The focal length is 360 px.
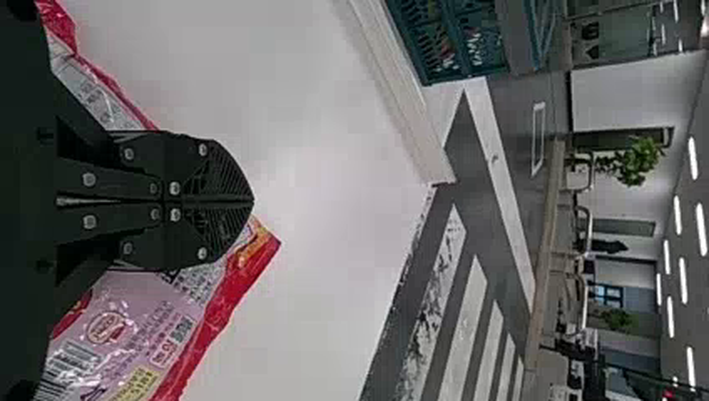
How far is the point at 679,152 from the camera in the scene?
8.626 metres

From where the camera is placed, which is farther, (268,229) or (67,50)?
(268,229)

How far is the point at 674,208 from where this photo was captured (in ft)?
31.377

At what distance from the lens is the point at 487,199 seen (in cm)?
350.7

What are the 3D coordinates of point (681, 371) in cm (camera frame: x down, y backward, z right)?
(406.4, -847.9, 753.5)

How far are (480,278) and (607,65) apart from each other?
728.1cm

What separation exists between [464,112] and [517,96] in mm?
2066

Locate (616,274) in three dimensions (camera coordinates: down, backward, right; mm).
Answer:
(2528, -11964, 8505)

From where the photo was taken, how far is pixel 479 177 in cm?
328.3

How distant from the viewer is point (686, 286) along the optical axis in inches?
331.09

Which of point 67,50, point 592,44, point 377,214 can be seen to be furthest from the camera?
point 592,44

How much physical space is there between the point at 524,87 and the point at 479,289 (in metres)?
2.957

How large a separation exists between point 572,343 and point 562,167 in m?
3.401

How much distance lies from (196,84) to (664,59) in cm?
1010.1

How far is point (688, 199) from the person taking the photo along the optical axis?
8424 mm

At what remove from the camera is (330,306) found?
1.200 feet

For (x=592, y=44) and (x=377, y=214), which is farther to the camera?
(x=592, y=44)

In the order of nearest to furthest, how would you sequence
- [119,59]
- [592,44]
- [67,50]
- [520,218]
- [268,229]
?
[67,50], [119,59], [268,229], [520,218], [592,44]

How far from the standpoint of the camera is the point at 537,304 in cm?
591.8

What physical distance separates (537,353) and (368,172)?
246.97 inches

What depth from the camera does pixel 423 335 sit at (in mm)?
2374

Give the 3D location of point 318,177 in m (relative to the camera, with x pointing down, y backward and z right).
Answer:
(-0.020, -0.349, -0.040)

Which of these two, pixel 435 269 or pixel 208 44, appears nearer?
pixel 208 44
